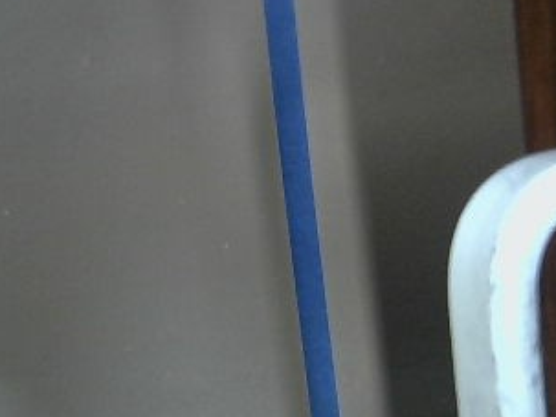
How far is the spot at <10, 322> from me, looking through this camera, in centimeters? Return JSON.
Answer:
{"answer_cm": 24.3}
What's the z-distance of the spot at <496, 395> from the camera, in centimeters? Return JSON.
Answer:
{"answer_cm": 12.9}
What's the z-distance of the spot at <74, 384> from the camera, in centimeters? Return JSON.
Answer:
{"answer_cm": 25.0}
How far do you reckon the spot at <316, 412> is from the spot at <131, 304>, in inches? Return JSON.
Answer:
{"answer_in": 2.9}
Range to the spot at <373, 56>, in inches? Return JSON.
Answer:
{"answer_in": 11.1}
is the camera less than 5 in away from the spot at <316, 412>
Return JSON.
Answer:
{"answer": false}
